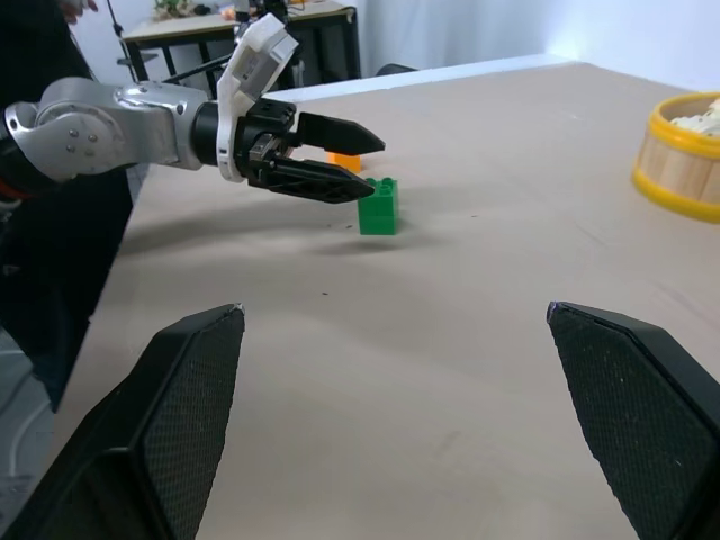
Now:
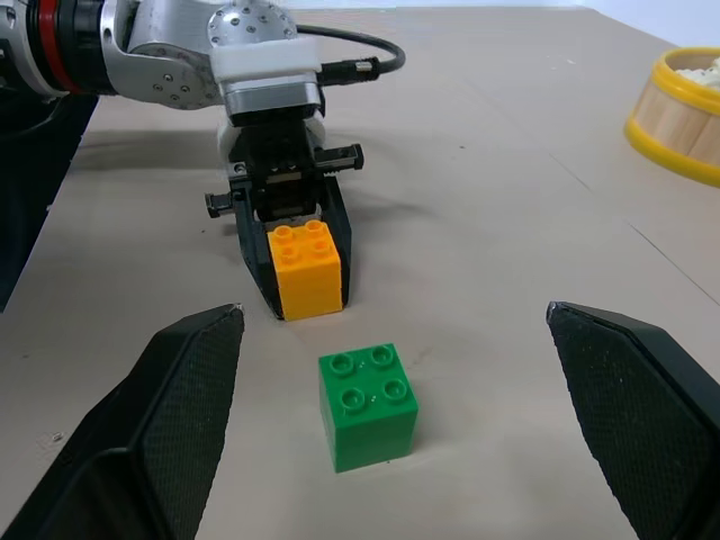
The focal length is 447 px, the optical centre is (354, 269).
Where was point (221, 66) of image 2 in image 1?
moved
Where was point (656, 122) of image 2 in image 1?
[661, 170]
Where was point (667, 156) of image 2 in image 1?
[678, 202]
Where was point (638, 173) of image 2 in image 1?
[650, 222]
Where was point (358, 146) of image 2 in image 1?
moved
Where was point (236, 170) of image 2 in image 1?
moved
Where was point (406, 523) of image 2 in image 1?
out of view
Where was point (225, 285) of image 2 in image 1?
[255, 366]
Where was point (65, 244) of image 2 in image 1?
[111, 337]
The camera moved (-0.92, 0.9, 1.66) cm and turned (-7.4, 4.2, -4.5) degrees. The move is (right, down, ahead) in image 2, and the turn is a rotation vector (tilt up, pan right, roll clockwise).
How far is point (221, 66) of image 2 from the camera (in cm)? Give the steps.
In image 1: it moved, so can't triangulate
Depth ≈ 19.1 cm
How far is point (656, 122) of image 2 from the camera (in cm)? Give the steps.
In image 1: (661, 170)
Lens distortion: small
With the camera's turn undone = (661, 170) rotated by (7.4, -4.2, 4.5) degrees = (633, 137)
Parallax in x = 633 - 656 = -23 px
Pixels from centre = 633 - 354 = 279 px
Depth = (focal length × move right - pixels from centre × move ahead) / parallax = (447 × (-0.92) - 279 × 1.66) / (-23) = (-411.24 - 463.14) / (-23) = -874.38 / (-23) = 38.0 cm
